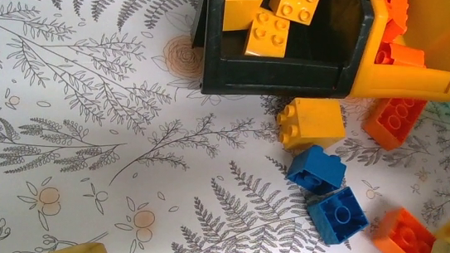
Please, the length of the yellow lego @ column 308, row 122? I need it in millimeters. 49
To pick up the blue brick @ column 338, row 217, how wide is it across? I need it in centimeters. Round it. 4
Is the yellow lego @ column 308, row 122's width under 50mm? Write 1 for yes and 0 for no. 1
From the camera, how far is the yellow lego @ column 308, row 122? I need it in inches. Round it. 9
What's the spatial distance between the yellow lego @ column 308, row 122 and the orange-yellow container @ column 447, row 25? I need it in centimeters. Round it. 18
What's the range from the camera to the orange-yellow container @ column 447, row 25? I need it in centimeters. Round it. 30
